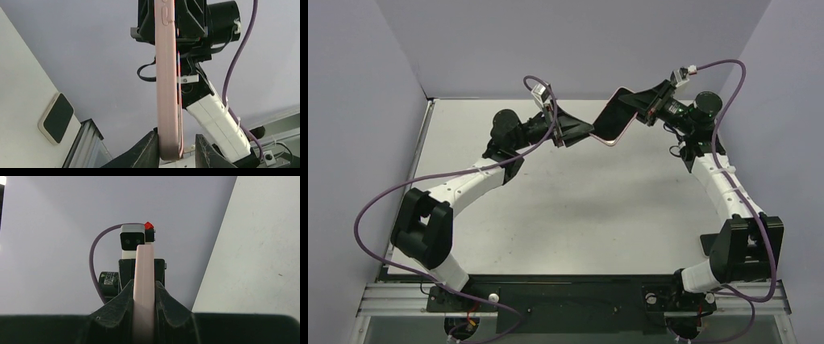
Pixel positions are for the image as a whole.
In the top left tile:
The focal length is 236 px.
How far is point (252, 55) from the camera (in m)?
0.777
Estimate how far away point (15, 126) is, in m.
0.474
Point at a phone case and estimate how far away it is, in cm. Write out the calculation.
Position in the image: (166, 84)
Endpoints: (156, 62), (176, 61)
Apparent span = √((176 - 156)² + (62 - 61)²) = 20 px
Physical span ≈ 1.2 cm
Depth = focal length · physical span / apparent span = 236 · 1.2 / 20 = 14.2 cm
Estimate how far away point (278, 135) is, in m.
0.869
